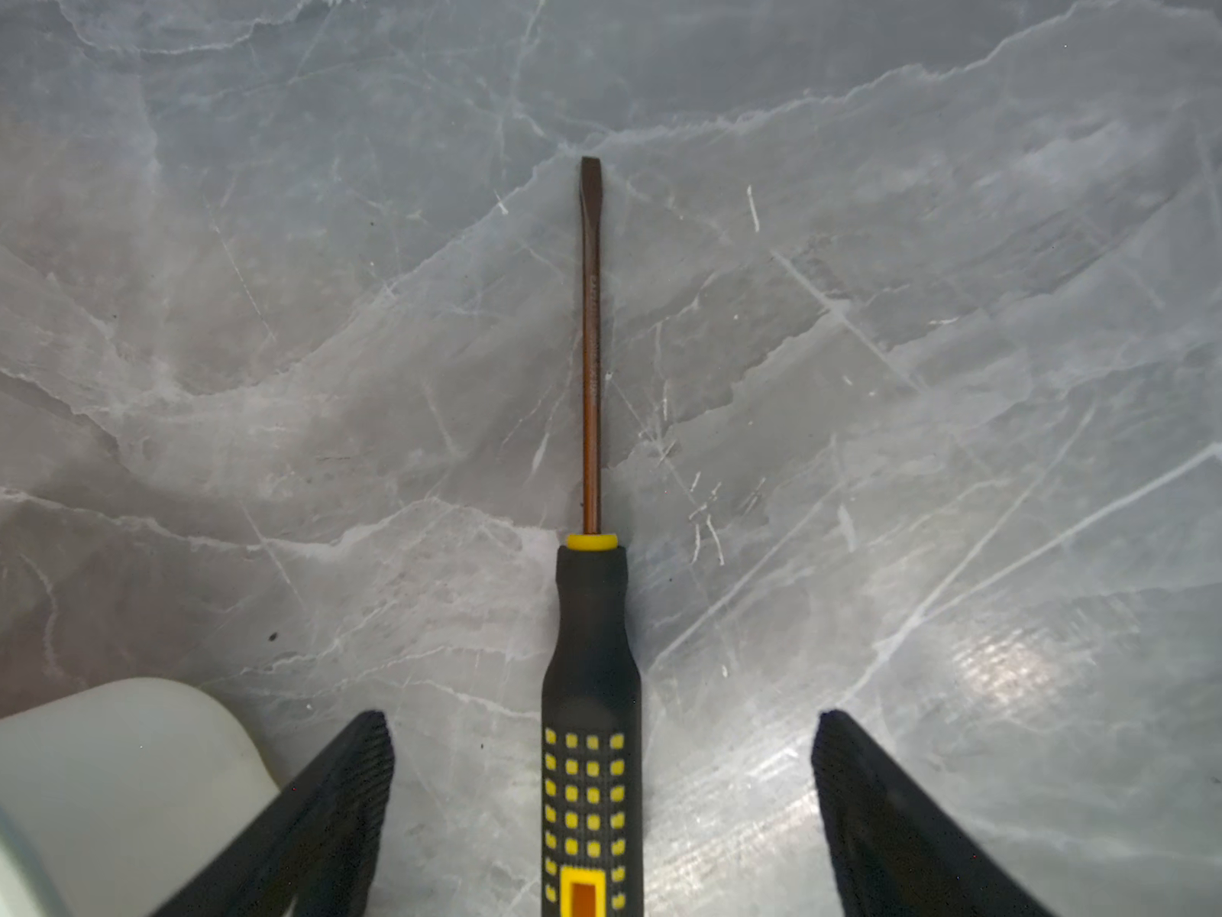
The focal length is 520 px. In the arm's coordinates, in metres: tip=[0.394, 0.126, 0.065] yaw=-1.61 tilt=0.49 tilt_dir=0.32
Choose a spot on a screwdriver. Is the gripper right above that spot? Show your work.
Screwdriver: at (589, 685)
Going straight down, the gripper lands at: (633, 657)
Error right in the image ≈ -0.010 m
Error up in the image ≈ -0.005 m
Image right, in the arm's axes = (cos(yaw), sin(yaw)) = (cos(-1.61), sin(-1.61)) = (-0.039, -0.999)
Image up, in the arm's axes = (-sin(yaw), cos(yaw)) = (0.999, -0.039)
Move = error right × image right + error up × image up = -0.010 × (-0.039, -0.999) + (-0.005) × (0.999, -0.039) = (-0.005, 0.010) m
Goal = tip + move = (0.394, 0.126) + (-0.005, 0.010) = (0.389, 0.136) m
Distance to move = √((-0.005)² + 0.010²) = 0.011 m
Lined up (within 0.02 m)? 0.011 < 0.02, so yes
